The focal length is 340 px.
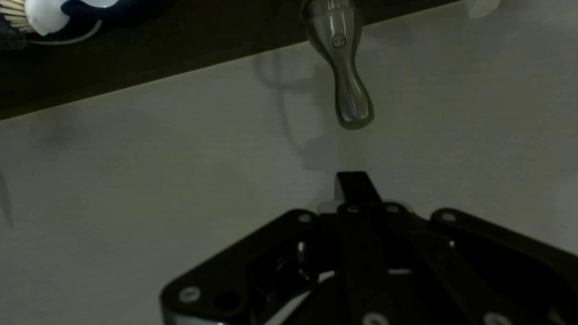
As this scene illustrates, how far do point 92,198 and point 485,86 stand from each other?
1.531ft

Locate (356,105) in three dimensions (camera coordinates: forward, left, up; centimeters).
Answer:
(24.3, -4.8, 4.0)

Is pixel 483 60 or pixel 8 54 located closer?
pixel 483 60

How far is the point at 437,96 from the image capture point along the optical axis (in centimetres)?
37.6

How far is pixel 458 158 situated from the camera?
0.37 meters

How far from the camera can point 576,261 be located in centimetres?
9.7

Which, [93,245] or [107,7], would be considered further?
[93,245]

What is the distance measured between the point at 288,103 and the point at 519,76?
25.1cm

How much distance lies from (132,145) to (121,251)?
0.13 metres

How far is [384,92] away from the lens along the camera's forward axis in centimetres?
38.2

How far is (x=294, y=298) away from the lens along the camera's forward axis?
119 millimetres

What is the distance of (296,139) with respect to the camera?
1.295ft

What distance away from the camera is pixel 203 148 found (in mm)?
405

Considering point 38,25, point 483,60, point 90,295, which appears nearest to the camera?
point 38,25

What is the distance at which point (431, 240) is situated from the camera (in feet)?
0.33

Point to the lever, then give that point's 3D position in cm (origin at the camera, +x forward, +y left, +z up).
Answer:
[352,98], at (24.6, -4.6, 4.6)

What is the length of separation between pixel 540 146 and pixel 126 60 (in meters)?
0.47

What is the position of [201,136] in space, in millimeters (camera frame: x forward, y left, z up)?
(406, 103, 31)
